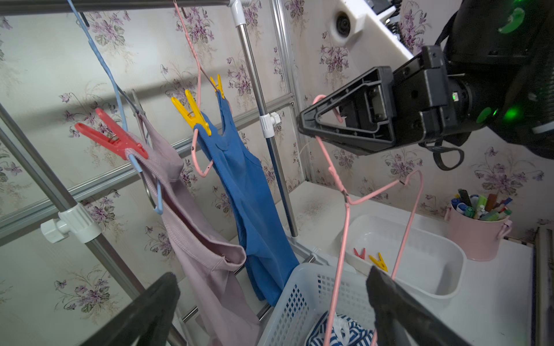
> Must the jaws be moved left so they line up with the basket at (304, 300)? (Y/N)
N
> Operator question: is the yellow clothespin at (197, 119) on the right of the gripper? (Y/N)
N
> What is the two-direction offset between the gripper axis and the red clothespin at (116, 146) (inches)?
Aligning the claw with the red clothespin at (116, 146) in the gripper's frame takes 5.7 inches to the left and 1.1 inches up.
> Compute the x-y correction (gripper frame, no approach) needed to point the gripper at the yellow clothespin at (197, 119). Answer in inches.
You'd move 3.7 inches to the left and 1.3 inches up.
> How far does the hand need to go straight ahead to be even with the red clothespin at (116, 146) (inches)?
About 4.2 inches along the axis.
